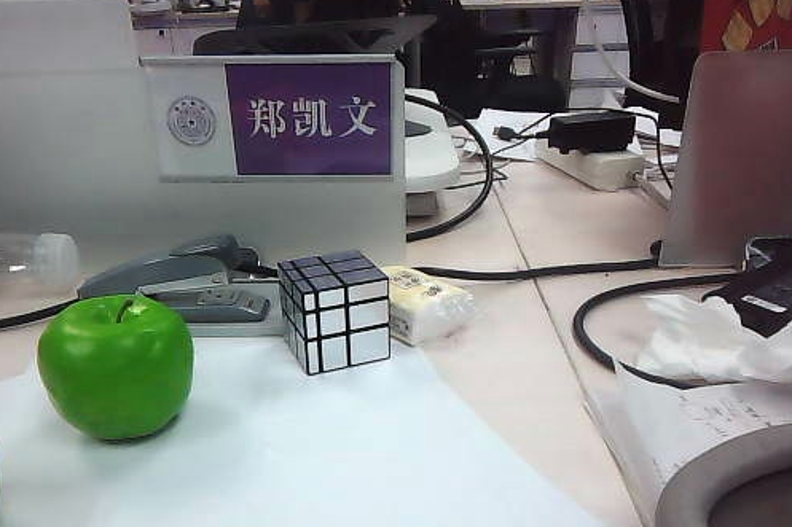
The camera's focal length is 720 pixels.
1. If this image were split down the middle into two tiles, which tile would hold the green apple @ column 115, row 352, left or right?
left
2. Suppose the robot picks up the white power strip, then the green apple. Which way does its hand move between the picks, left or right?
left
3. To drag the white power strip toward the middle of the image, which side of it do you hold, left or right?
left
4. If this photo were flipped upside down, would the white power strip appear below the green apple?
yes
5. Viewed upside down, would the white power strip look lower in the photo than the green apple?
yes
